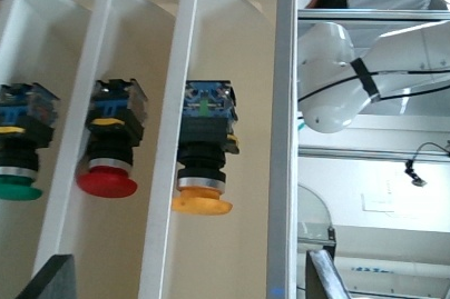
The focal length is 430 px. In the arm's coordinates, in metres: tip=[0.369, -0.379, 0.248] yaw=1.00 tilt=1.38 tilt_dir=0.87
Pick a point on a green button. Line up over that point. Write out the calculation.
Green button: pixel (17, 143)
Going straight down, the gripper lands: left of the image
Error right in the image ≈ 0.107 m
Error up in the image ≈ 0.008 m
Image right, in the arm's axes = (cos(yaw), sin(yaw)) = (cos(1.00), sin(1.00)) = (0.540, 0.841)
Image up, in the arm's axes = (-sin(yaw), cos(yaw)) = (-0.841, 0.540)
Move = error right × image right + error up × image up = 0.107 × (0.540, 0.841) + 0.008 × (-0.841, 0.540) = (0.051, 0.094) m
Goal = tip + move = (0.369, -0.379) + (0.051, 0.094) = (0.420, -0.285) m
Length of the move = √(0.051² + 0.094²) = 0.107 m
Lined up before moving (within 0.02 m)? 0.107 ≥ 0.02, so no
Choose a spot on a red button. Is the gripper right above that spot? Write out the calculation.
Red button: pixel (111, 143)
Going straight down, the gripper lands: left of the image
Error right in the image ≈ 0.109 m
Error up in the image ≈ 0.010 m
Image right, in the arm's axes = (cos(yaw), sin(yaw)) = (cos(1.00), sin(1.00)) = (0.540, 0.841)
Image up, in the arm's axes = (-sin(yaw), cos(yaw)) = (-0.841, 0.540)
Move = error right × image right + error up × image up = 0.109 × (0.540, 0.841) + 0.010 × (-0.841, 0.540) = (0.050, 0.097) m
Goal = tip + move = (0.369, -0.379) + (0.050, 0.097) = (0.419, -0.282) m
Length of the move = √(0.050² + 0.097²) = 0.109 m
Lined up (within 0.02 m)? 0.109 ≥ 0.02, so no
